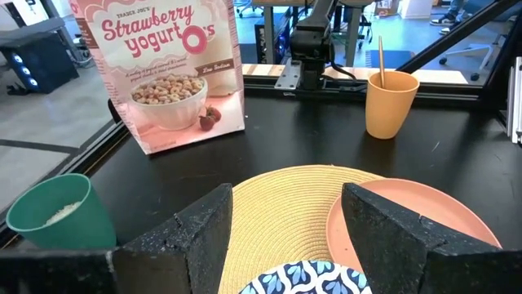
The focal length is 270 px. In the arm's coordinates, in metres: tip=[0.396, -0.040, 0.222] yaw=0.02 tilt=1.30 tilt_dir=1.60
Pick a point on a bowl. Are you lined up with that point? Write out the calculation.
Bowl: at (306, 277)
Where the gripper would land if lowered vertically: below the picture
Gap right in the picture ~ 0.024 m
Gap up in the picture ~ 0.062 m
Picture right, in the arm's axes = (cos(yaw), sin(yaw)) = (cos(0.02), sin(0.02)) = (1.000, 0.020)
Picture up, in the arm's axes = (-sin(yaw), cos(yaw)) = (-0.020, 1.000)
Move = gap right * picture right + gap up * picture up = 0.024 * (1.000, 0.020) + 0.062 * (-0.020, 1.000) = (0.023, 0.062) m
New position = tip + move = (0.396, -0.040) + (0.023, 0.062) = (0.419, 0.022) m
Length of the move = sqrt(0.023**2 + 0.062**2) = 0.066 m
Lined up (within 0.02 m)? 0.066 >= 0.02, so no
